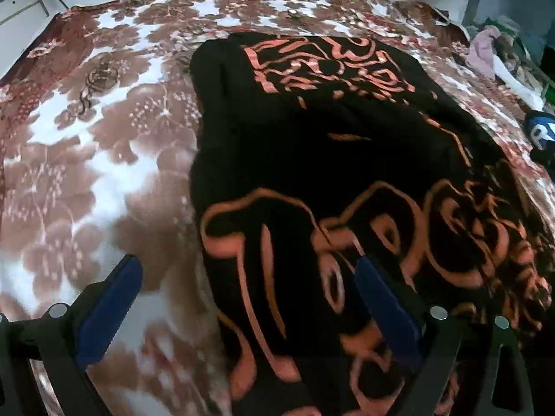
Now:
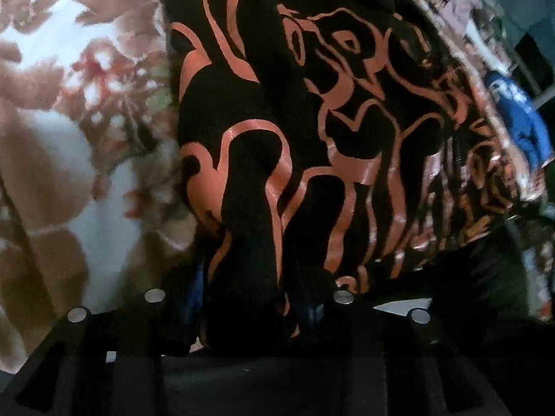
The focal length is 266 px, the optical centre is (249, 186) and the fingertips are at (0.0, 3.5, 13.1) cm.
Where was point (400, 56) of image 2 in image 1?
[439, 234]
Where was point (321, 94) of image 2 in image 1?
[355, 345]
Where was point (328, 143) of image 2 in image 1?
[359, 395]
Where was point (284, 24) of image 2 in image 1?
[320, 266]
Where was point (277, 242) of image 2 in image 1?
out of view
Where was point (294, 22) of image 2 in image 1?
[330, 254]
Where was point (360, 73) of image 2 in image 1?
[396, 282]
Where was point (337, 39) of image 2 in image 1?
[376, 232]
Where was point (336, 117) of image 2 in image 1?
[368, 359]
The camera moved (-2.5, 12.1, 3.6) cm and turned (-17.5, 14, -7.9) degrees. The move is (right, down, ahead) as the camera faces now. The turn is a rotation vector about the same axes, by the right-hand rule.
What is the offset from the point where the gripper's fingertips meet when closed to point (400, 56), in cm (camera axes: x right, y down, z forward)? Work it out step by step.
In image 1: (439, 234)
Lens distortion: too large to triangulate
Depth by eye ≈ 20.1 cm
Right of the camera ≈ 14.4 cm
Down from the camera ≈ -12.5 cm
Offset = (right, down, depth) − fingertips = (14.4, -12.5, 20.1) − (0.0, 3.5, 13.1) = (14.4, -16.0, 7.0) cm
Between the fingers? no
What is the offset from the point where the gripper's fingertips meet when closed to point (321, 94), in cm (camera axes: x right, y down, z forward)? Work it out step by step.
In image 1: (355, 345)
Lens distortion: too large to triangulate
Depth by eye ≈ 15.0 cm
Right of the camera ≈ 4.3 cm
Down from the camera ≈ -5.6 cm
Offset = (right, down, depth) − fingertips = (4.3, -5.6, 15.0) − (0.0, 3.5, 13.1) = (4.3, -9.1, 1.9) cm
Between the fingers? no
